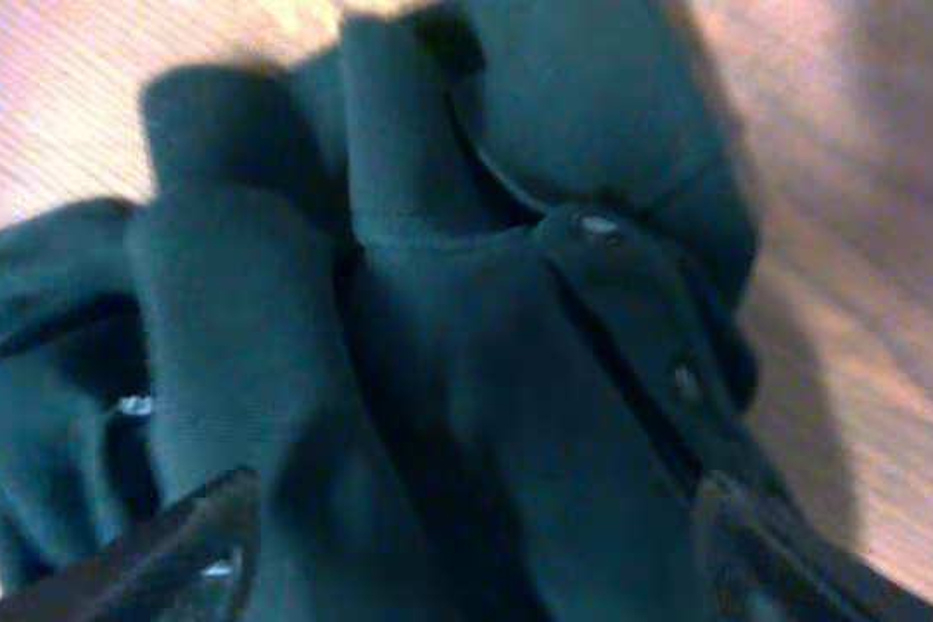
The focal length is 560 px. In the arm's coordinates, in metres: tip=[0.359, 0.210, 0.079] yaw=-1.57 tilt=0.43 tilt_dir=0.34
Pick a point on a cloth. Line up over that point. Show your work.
Cloth: at (482, 553)
Spot straight below the gripper: (489, 479)
Error right in the picture ≈ 0.000 m
Error up in the picture ≈ -0.013 m
Picture right, in the arm's axes = (cos(yaw), sin(yaw)) = (cos(-1.57), sin(-1.57)) = (0.001, -1.000)
Picture up, in the arm's axes = (-sin(yaw), cos(yaw)) = (1.000, 0.001)
Move = error right × picture right + error up × picture up = 0.000 × (0.001, -1.000) + (-0.013) × (1.000, 0.001) = (-0.013, 0.000) m
New position = tip + move = (0.359, 0.210) + (-0.013, 0.000) = (0.346, 0.210) m
Length of the move = √((-0.013)² + 0.000²) = 0.013 m
Lined up to begin with (within 0.02 m)? 0.013 < 0.02, so yes
